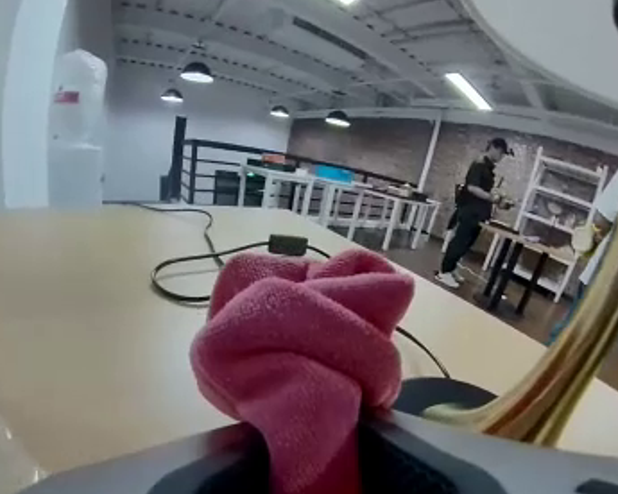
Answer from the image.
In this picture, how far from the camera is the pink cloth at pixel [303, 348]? approx. 8.2 cm
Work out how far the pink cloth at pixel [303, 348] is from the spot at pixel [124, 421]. approx. 10.8 cm
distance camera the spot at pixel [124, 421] approx. 10.3 cm
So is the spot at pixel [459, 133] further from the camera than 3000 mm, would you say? yes
